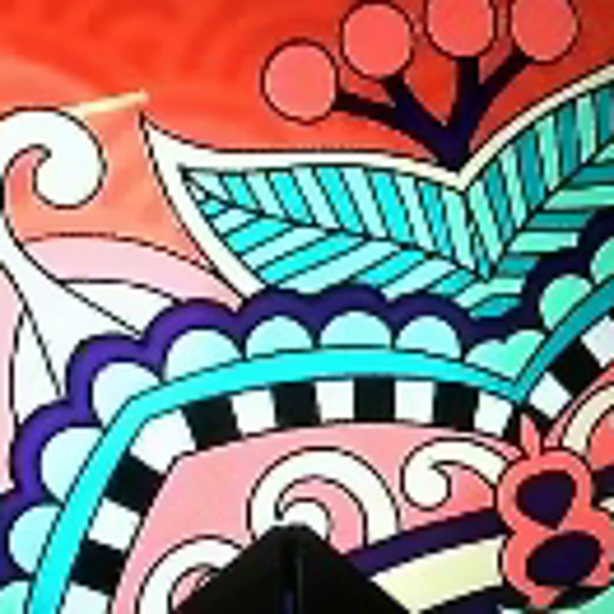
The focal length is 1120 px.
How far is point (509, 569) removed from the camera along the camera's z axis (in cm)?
43.9

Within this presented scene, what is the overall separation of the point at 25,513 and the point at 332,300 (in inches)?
5.58

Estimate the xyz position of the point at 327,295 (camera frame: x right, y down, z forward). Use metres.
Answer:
(0.008, -0.004, 0.432)

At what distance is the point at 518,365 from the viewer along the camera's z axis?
0.442 m

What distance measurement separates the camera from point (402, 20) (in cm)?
44.0

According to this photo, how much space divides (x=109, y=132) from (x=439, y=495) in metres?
0.188

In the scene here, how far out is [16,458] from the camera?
414 millimetres

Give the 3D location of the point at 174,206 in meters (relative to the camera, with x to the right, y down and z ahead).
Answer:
(-0.050, -0.038, 0.425)

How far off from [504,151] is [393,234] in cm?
5.5

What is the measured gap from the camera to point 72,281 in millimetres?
419

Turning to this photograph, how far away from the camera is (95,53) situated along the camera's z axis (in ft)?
1.388

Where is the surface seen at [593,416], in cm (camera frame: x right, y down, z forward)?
(11.4, 4.4, 44.5)

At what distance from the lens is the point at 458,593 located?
0.435 metres

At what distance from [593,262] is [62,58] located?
0.720ft

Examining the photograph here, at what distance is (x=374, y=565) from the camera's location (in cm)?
43.1

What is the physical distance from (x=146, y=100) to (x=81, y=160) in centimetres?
3.4

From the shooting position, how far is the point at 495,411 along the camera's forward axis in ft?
1.443

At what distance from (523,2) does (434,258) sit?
10.6 cm
